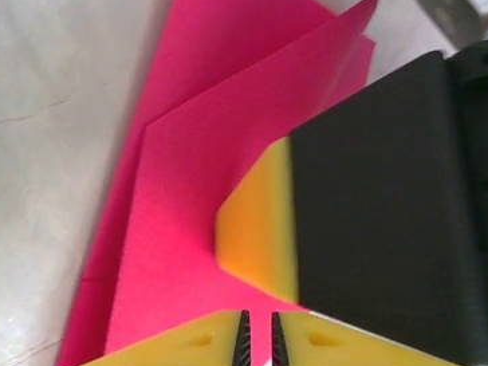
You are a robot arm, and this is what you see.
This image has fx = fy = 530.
What is the projected distance from the fingertips to the plane at 224,83 along the approach direction? Use centimetres.
7.1 centimeters ahead.

Tell me the horizontal and vertical moves to align the end effector with the plane at 224,83. Use centimetres.
You'd go 1.0 centimeters left and 2.1 centimeters up.

